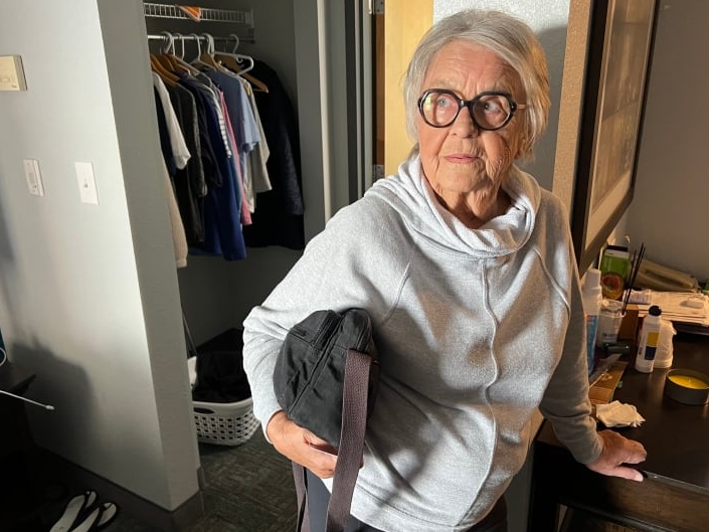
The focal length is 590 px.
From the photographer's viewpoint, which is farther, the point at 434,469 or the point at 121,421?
the point at 121,421

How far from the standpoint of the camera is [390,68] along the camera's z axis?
7.83ft

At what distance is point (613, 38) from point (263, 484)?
5.84 feet

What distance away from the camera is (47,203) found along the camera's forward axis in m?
1.74

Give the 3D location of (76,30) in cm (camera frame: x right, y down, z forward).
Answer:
(-68, -58, 145)

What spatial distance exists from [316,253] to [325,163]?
1.90 m

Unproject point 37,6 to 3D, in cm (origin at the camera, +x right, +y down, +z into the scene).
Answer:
(-80, -66, 150)

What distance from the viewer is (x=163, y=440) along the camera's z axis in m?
1.80

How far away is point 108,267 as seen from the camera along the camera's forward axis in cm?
167

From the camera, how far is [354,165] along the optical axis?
272 centimetres

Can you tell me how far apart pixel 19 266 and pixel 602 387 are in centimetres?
177

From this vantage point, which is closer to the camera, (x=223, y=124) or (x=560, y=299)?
(x=560, y=299)

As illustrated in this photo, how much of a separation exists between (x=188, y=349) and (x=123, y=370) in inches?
44.3

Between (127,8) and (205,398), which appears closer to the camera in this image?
(127,8)

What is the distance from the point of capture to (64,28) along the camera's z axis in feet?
4.84

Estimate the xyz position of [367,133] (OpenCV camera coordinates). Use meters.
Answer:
(0.06, -0.59, 2.64)

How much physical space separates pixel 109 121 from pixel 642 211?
6.32 ft

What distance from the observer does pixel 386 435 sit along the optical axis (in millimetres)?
848

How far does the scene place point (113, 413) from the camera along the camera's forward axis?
188 cm

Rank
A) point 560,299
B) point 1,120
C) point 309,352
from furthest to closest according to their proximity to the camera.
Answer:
point 1,120
point 560,299
point 309,352

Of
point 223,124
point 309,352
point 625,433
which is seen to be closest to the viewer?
point 309,352

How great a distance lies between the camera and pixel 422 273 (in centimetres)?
80

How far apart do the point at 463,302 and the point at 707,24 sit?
185 centimetres
